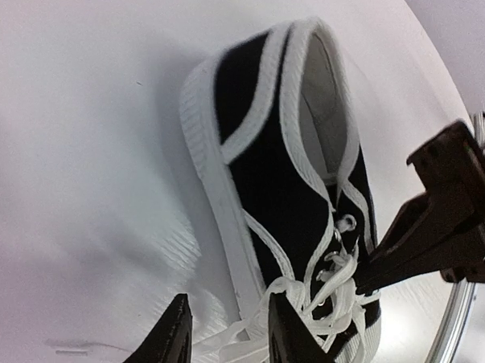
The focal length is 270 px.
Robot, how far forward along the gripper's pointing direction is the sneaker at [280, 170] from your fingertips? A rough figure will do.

Approximately 43 mm

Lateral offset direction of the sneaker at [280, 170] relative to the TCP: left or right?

Right

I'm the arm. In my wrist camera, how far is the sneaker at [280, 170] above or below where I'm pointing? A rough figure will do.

Up by 36 mm

